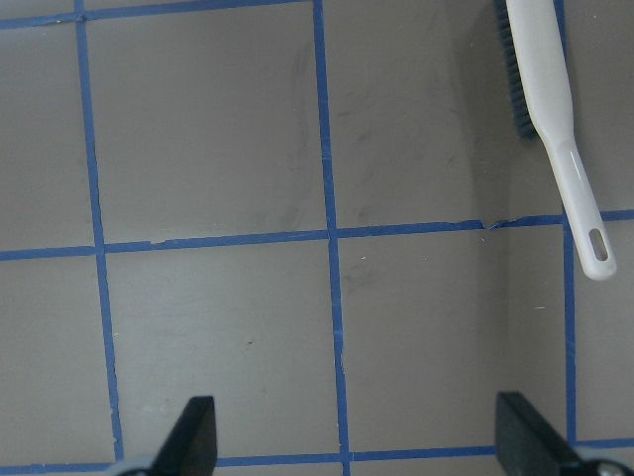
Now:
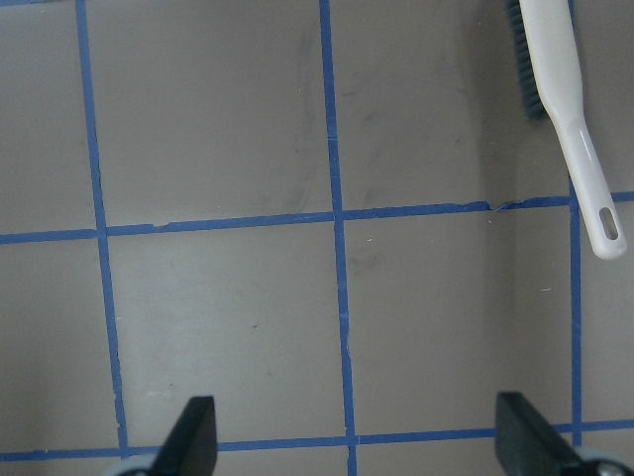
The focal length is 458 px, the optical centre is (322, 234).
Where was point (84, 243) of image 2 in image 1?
[83, 260]
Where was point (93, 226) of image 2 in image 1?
[92, 243]
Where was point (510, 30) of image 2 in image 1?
[502, 51]
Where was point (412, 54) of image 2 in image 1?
[405, 75]
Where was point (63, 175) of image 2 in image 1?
[63, 193]
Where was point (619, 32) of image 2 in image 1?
[610, 53]
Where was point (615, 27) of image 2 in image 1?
[606, 48]
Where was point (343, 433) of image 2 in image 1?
[337, 450]
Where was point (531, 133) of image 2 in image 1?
[523, 152]
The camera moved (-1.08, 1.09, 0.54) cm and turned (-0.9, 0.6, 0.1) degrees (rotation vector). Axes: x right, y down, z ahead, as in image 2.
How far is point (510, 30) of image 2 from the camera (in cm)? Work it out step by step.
Match in image 1: (502, 51)
Lens distortion: small
Corrected for the turn = (502, 51) rotated by (0.9, -0.6, -0.1) degrees = (497, 43)
Shift in x = 497 - 510 = -13 px
Pixels from centre = 497 - 322 = 175 px
Depth = (focal length * move right - pixels from centre * move ahead) / shift = (458 * (-1.08) - 175 * 0.54) / (-13) = (-494.64 - 94.5) / (-13) = -589.14 / (-13) = 45.3 cm
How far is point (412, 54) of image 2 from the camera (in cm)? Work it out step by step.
Match in image 1: (405, 75)
Lens distortion: small
Corrected for the turn = (405, 75) rotated by (0.9, -0.6, -0.1) degrees = (400, 67)
Shift in y = 67 - 54 = 13 px
Pixels from centre = 67 - 234 = -167 px
Depth = (focal length * move down - pixels from centre * move ahead) / shift = (458 * 1.09 - (-167) * 0.54) / 13 = (499.22 - (-90.18)) / 13 = 589.4 / 13 = 45.3 cm
